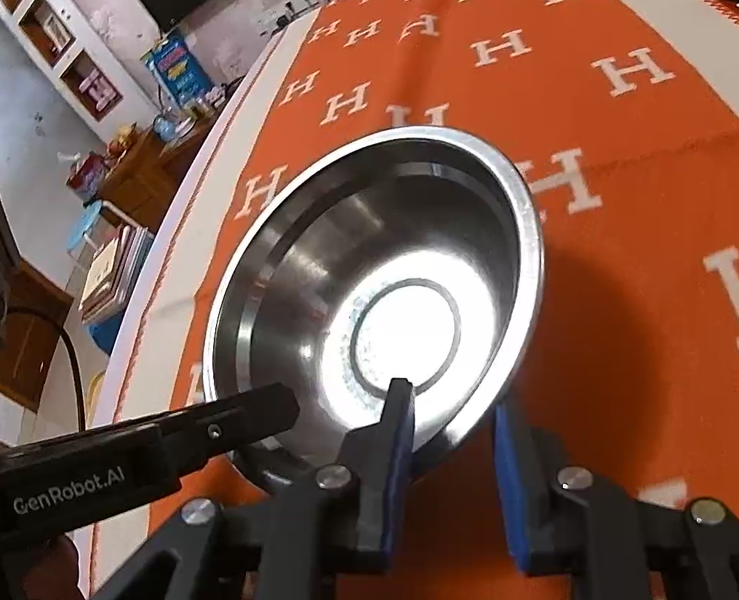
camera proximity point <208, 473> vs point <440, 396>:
point <440, 396>
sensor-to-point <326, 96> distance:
38.9 centimeters
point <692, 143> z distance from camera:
16.8 centimeters
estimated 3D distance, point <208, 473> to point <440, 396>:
13.8 centimeters
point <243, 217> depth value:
33.5 centimeters
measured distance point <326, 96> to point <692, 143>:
32.0 centimeters
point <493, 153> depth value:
14.0 centimeters
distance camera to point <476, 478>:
14.8 centimeters
